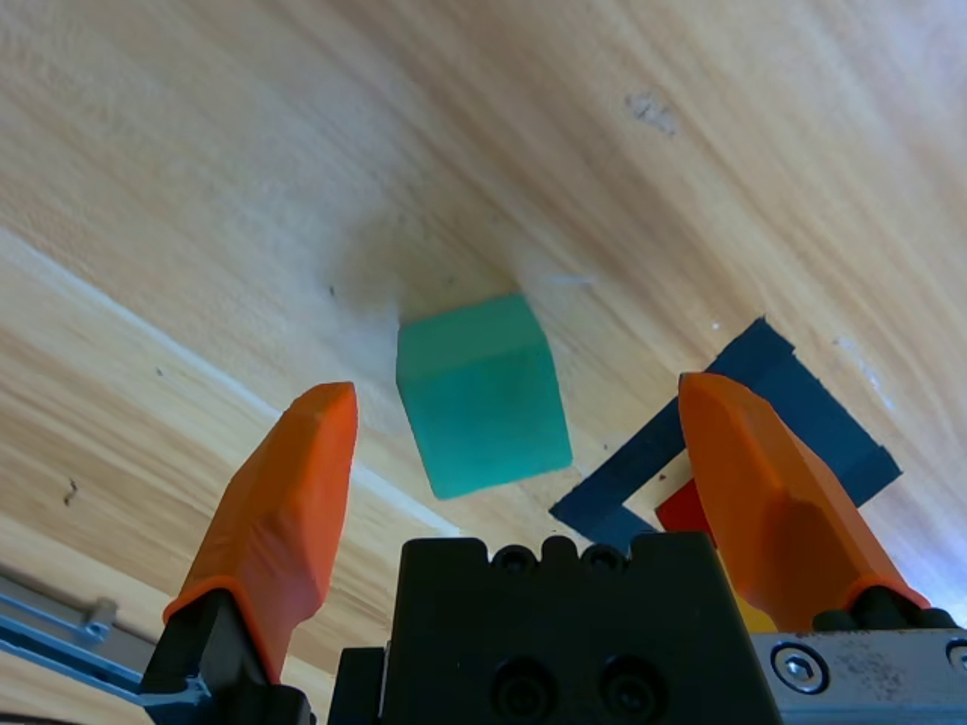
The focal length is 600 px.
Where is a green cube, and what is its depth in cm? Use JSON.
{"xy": [475, 366], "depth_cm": 15.2}
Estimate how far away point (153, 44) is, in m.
0.149
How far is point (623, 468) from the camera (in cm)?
22.1
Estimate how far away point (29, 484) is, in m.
0.197
